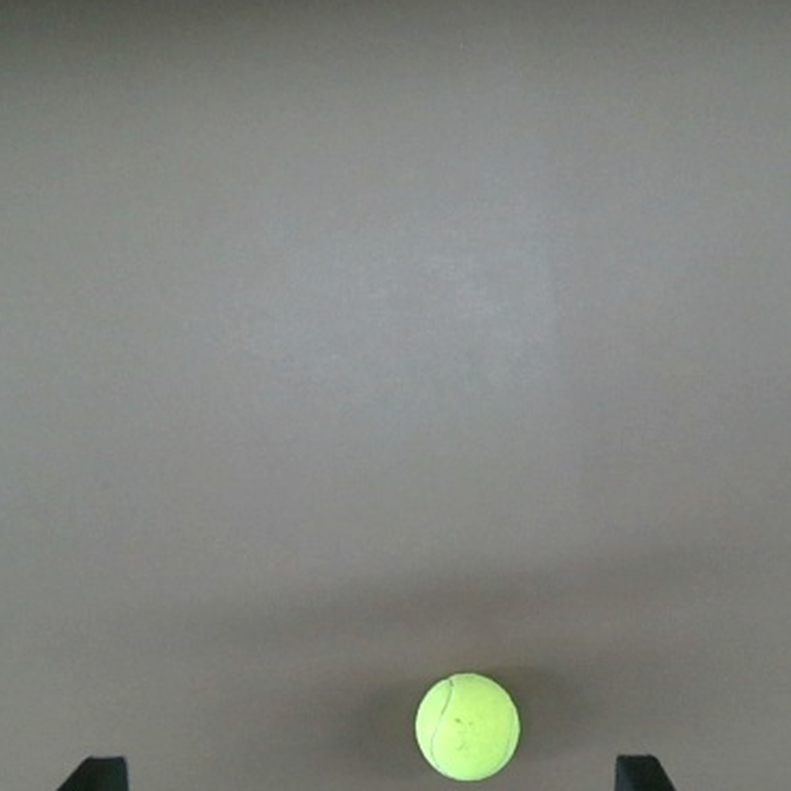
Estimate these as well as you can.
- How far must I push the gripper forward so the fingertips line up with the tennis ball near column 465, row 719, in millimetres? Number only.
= 328
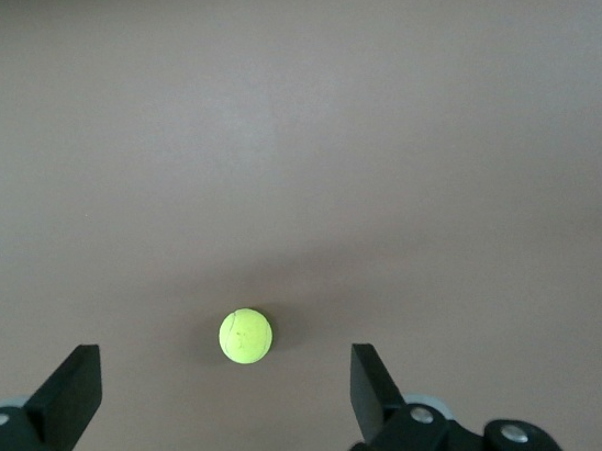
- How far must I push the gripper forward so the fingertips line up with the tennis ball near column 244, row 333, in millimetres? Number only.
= 331
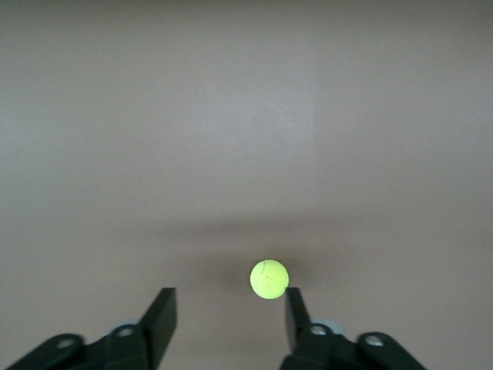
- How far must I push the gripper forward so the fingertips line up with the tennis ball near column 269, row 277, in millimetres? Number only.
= 314
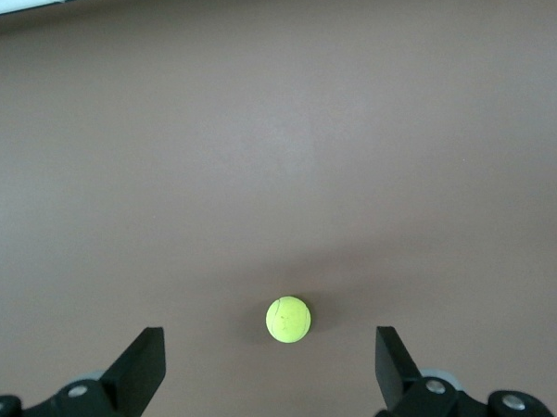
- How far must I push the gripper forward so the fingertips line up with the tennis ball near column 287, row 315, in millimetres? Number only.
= 333
